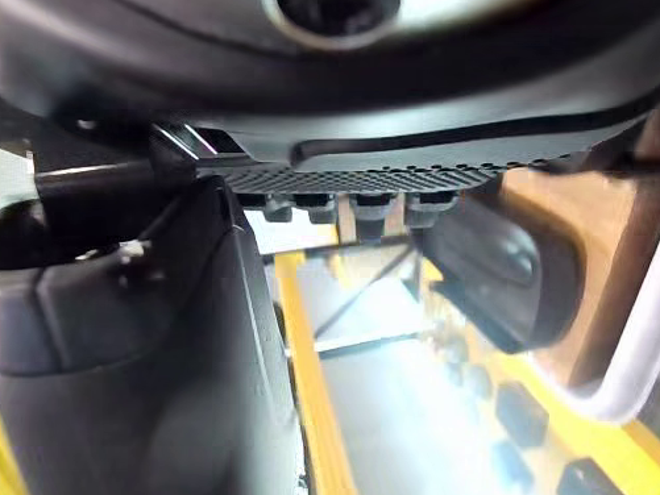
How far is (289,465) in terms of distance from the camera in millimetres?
98

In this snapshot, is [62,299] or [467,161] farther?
[467,161]

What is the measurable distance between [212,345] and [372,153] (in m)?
0.042

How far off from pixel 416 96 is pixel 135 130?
4.3cm

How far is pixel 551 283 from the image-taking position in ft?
1.130

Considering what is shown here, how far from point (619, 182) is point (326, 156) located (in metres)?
0.302

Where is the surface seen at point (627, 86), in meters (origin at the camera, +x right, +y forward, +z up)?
(0.041, 0.057, 0.022)

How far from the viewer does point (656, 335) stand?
0.998 feet

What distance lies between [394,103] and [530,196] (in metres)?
0.344

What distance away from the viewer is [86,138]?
0.198 feet

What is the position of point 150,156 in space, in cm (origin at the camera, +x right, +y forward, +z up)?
(-2.9, 6.2, 1.5)

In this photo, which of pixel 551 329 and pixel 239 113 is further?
pixel 551 329

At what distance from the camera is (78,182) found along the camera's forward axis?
6.0cm

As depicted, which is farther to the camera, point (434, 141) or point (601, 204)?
point (601, 204)

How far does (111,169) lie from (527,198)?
36.5cm

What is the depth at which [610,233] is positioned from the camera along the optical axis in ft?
1.012

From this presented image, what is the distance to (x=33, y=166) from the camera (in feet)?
0.200

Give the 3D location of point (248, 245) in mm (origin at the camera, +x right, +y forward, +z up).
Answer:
(-18, 87, 0)

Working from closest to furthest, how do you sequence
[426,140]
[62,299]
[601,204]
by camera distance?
[62,299] → [426,140] → [601,204]

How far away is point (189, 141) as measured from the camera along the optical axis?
0.237 ft

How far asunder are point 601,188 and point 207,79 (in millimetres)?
334

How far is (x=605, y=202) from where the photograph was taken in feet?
1.002

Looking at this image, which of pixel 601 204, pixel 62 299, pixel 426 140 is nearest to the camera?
pixel 62 299
